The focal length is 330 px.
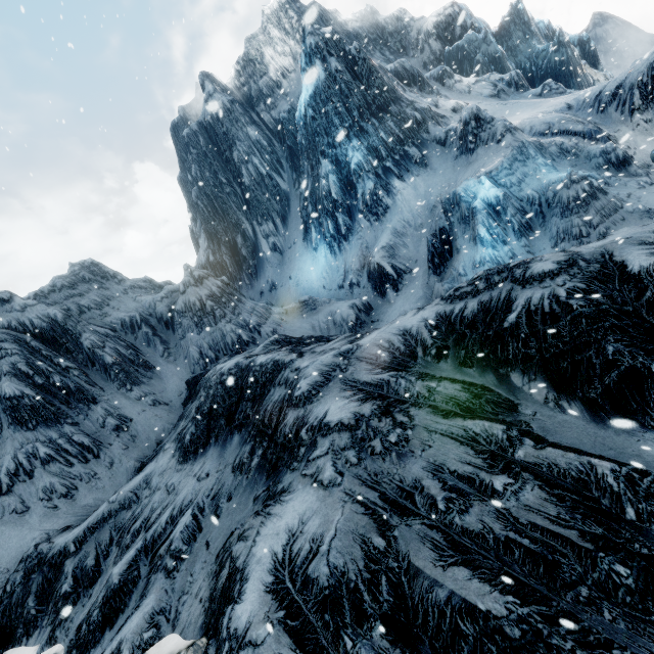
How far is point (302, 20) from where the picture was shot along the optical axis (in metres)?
23.5

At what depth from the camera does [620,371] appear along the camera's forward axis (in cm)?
471

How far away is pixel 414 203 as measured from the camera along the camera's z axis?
20.1 meters

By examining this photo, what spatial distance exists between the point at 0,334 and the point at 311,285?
1691 cm

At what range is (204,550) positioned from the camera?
6.52m

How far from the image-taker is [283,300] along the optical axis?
85.5ft

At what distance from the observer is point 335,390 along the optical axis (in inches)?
270

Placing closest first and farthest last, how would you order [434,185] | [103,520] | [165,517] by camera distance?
[165,517] → [103,520] → [434,185]

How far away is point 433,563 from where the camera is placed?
12.1 feet

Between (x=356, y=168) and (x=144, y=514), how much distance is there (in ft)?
70.3

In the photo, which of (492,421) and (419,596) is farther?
(492,421)

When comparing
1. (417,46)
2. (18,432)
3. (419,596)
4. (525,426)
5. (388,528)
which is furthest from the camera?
(417,46)

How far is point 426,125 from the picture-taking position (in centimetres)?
2202

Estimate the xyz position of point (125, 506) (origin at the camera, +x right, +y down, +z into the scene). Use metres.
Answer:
(-5.82, 5.17, 9.43)

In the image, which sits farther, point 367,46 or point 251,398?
point 367,46

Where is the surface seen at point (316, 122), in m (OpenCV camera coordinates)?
(-0.76, -14.55, 23.22)

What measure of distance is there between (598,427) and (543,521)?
177 cm

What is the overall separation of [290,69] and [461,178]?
2478 cm

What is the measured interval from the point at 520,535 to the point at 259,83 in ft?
135

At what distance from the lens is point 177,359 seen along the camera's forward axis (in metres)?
17.2

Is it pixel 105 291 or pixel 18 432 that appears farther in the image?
pixel 105 291

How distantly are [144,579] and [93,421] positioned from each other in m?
9.04

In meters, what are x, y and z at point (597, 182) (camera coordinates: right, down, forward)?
(9.42, -5.04, 11.40)
